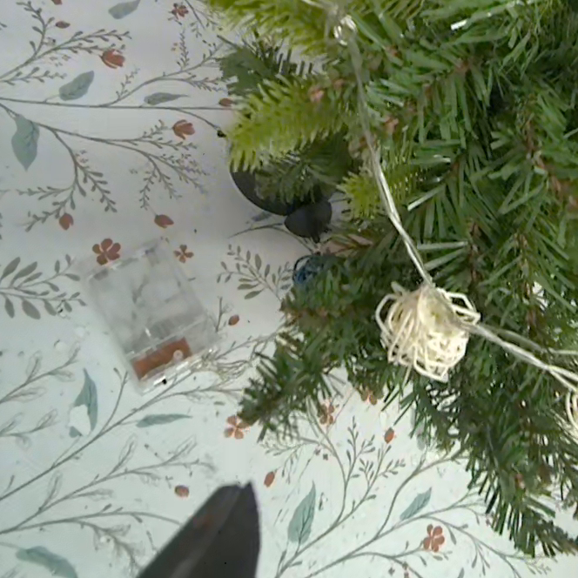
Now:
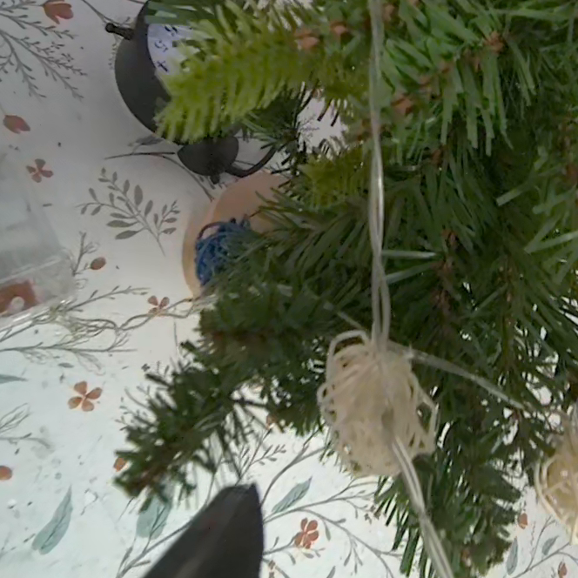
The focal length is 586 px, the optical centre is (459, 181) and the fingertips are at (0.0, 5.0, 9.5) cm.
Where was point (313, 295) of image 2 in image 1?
[374, 288]
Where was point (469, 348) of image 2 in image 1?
[496, 309]
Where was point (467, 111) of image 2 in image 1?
[439, 118]
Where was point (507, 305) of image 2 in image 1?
[522, 272]
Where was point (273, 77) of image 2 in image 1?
[308, 126]
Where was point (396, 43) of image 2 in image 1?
[378, 82]
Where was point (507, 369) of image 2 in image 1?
[531, 324]
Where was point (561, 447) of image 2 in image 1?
out of view
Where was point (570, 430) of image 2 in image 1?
out of view
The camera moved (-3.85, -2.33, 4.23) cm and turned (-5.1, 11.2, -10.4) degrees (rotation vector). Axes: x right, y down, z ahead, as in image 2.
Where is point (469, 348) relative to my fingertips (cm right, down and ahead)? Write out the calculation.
In image 1: (496, 309)
Lens distortion: small
Corrected for the turn = (496, 309) rotated by (5.1, -11.2, 10.4) degrees = (363, 251)
Shift in x = 363 − 469 = -106 px
Pixels from centre = 363 − 459 = -96 px
Depth = (focal length × move right − pixels from centre × move ahead) / shift = (586 × (-3.85) − (-96) × 4.23) / (-106) = (-2256.1 − (-406.08)) / (-106) = -1850.02 / (-106) = 17.5 cm
Right of the camera ≈ 0.3 cm
Down from the camera ≈ 4.7 cm
Offset = (right, down, depth) − fingertips = (0.3, 4.7, 17.5) − (0.0, 5.0, 9.5) = (0.3, -0.3, 8.0) cm
Between the fingers? no
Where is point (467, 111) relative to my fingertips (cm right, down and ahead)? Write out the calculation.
In image 1: (439, 118)
Lens distortion: small
Corrected for the turn = (439, 118) rotated by (5.1, -11.2, 10.4) degrees = (339, 49)
Shift in x = 339 − 467 = -128 px
Pixels from centre = 339 − 459 = -120 px
Depth = (focal length × move right − pixels from centre × move ahead) / shift = (586 × (-3.85) − (-120) × 4.23) / (-128) = (-2256.1 − (-507.6)) / (-128) = -1748.5 / (-128) = 13.7 cm
Right of the camera = (x − centre x) × depth / focal length = (467 − 459) × 13.7 / 586 = 0.2 cm
Down from the camera = (y − centre y) × depth / focal length = (111 − 181) × 13.7 / 586 = -1.6 cm
Offset = (right, down, depth) − fingertips = (0.2, -1.6, 13.7) − (0.0, 5.0, 9.5) = (0.2, -6.6, 4.2) cm
Between the fingers? no
